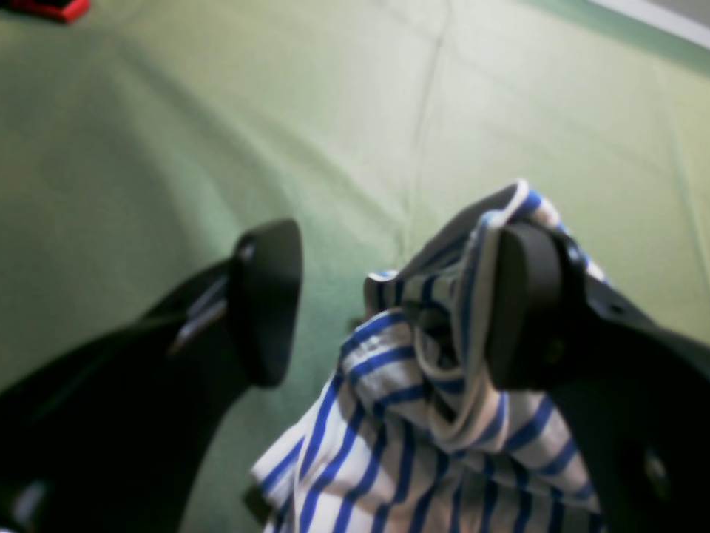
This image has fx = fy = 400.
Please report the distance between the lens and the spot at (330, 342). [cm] 22.2 cm
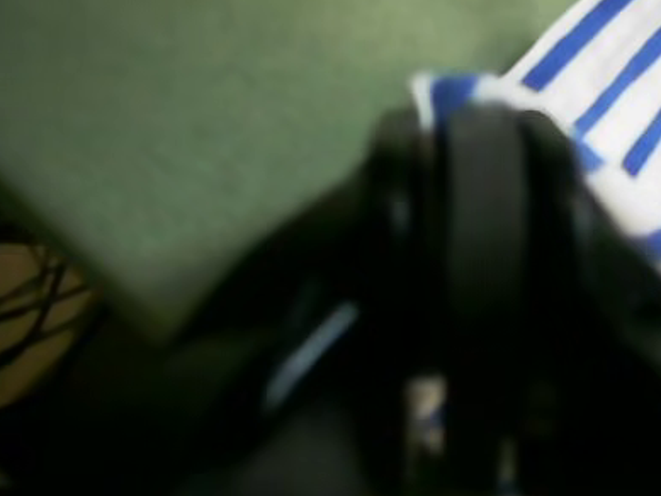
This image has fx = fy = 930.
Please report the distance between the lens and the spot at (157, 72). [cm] 20.4 cm
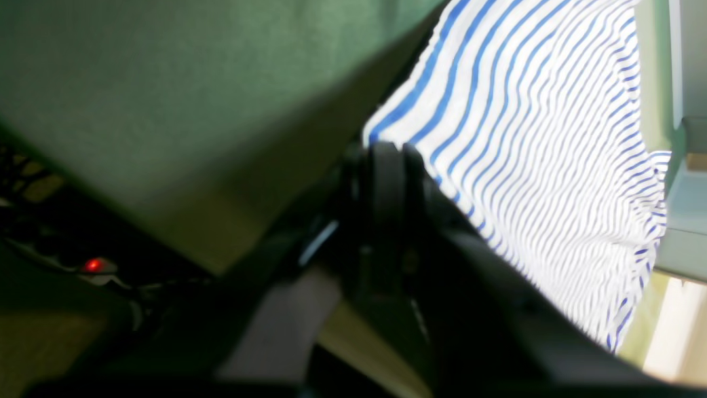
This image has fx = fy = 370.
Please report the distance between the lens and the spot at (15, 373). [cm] 74.7 cm
